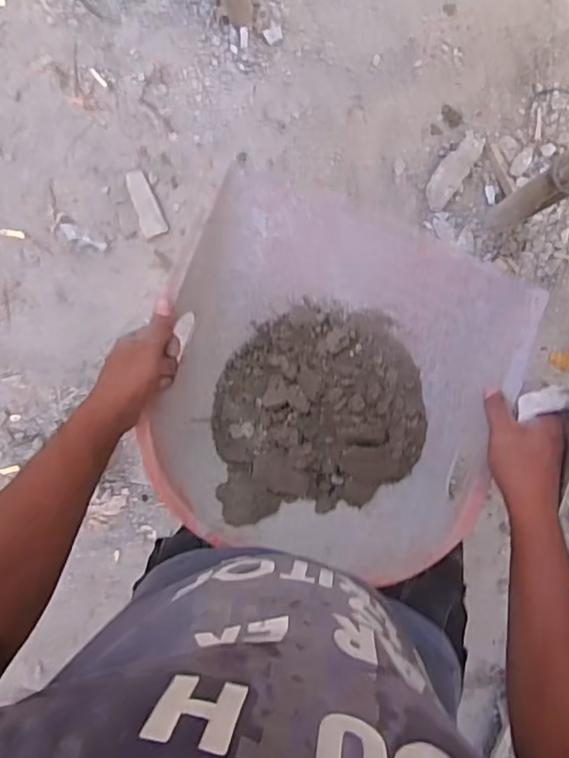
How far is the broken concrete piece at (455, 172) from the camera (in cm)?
133.7
